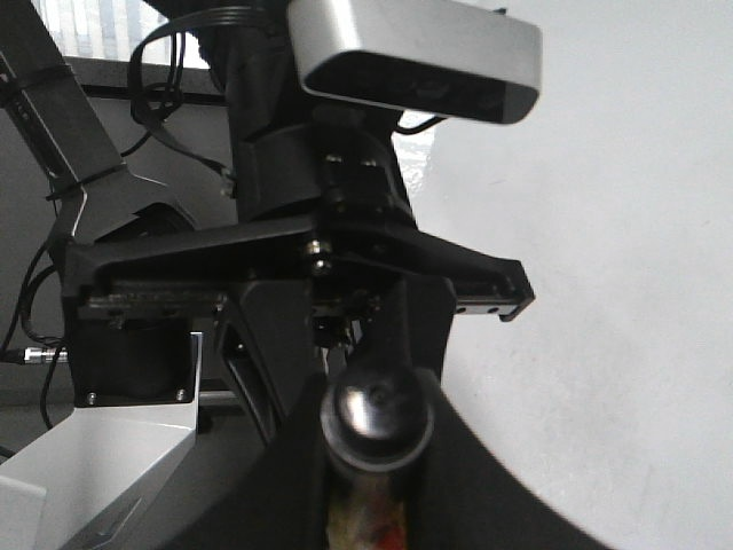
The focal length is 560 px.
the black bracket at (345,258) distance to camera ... 172 millimetres
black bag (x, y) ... black bag not visible
